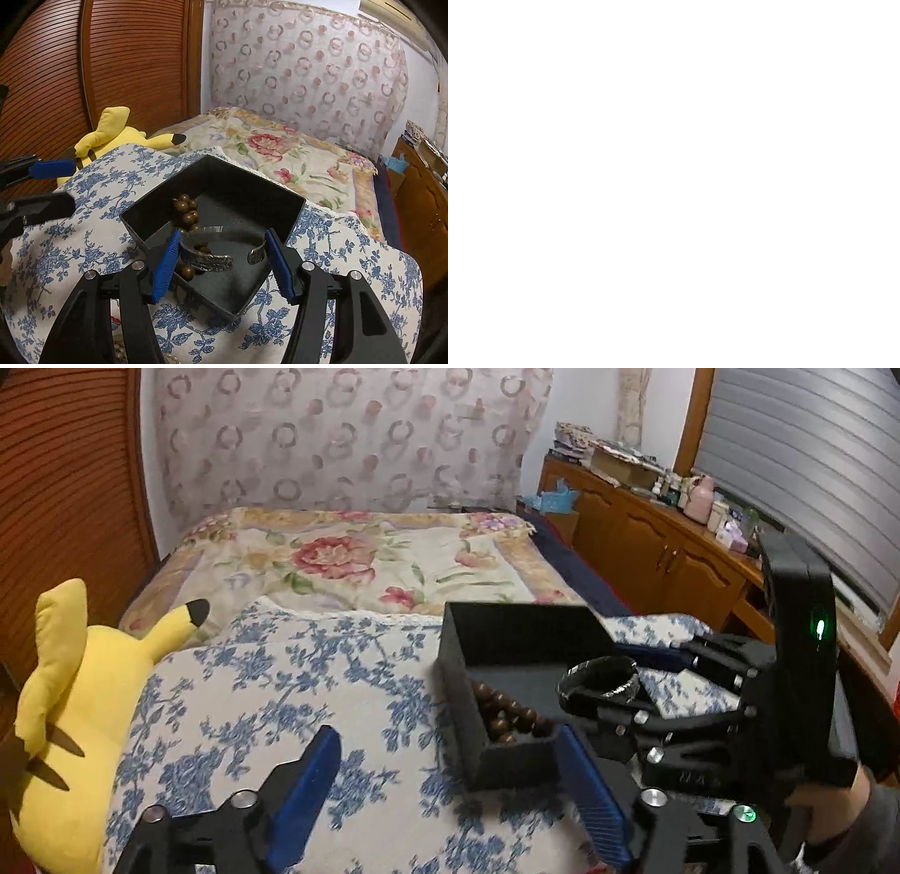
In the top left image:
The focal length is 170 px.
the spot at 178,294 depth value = 13.6 cm
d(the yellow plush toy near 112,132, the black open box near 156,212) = 49.9 cm
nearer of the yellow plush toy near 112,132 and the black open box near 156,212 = the black open box
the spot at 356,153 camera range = 148.1 cm
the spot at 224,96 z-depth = 193.8 cm
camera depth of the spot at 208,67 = 175.4 cm
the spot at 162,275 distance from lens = 7.4 cm
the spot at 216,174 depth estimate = 20.9 cm
